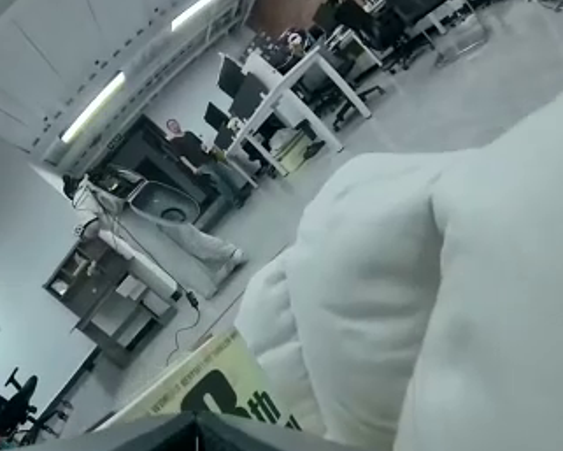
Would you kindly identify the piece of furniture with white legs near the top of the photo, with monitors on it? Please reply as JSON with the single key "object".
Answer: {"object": "desk"}
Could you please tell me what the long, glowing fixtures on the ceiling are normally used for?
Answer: Lighting the room
Please report the distance between the lens and the surface at (346,290). [m]
Answer: 0.21 meters
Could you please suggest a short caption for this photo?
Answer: Tilted view of a busy office workspace
What's the distance to the surface at (83,402) from the camera position? [m]
Answer: 1.38 meters
State how much farther from the camera the surface at (209,62) is than the spot at (220,378). [m]
Answer: 4.56 meters
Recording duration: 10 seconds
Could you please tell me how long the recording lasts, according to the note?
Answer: 10 seconds
Would you say the surface at (79,60) or the surface at (92,81) is farther from the camera?
Answer: the surface at (92,81)
